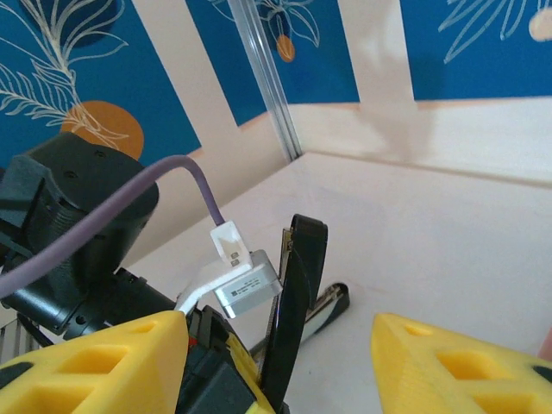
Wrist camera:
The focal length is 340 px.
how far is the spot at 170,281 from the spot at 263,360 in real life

From the spot at 263,360 to the spot at 170,281 it is 15.9 in.

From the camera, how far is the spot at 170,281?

The spot at 170,281 lies at roughly 24.0 in from the camera.

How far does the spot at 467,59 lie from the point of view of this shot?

In this image, the depth of the spot at 467,59 is roughly 19.1 in.

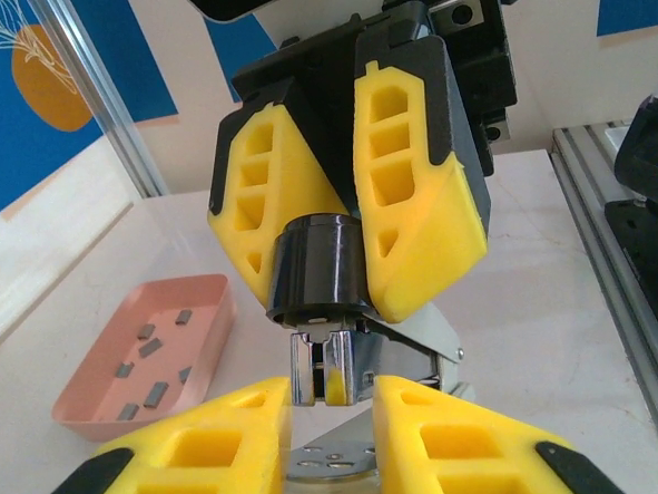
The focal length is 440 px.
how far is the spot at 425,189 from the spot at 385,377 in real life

From the spot at 385,377 to the spot at 425,189 it is 1.7 in.

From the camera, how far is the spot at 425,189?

The spot at 425,189 lies at roughly 3.9 in from the camera.

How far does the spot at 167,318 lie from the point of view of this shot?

In this image, the depth of the spot at 167,318 is roughly 20.5 in.

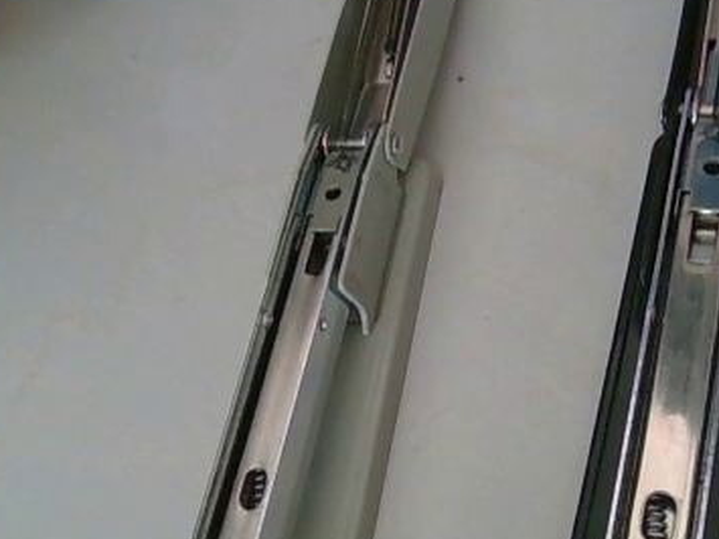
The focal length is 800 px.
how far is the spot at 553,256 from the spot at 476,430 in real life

From the spot at 476,430 to the spot at 553,256 it is 1.8 in.

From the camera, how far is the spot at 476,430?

The spot at 476,430 lies at roughly 7.1 in from the camera.

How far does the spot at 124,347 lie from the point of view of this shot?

In this image, the depth of the spot at 124,347 is roughly 9.2 in.

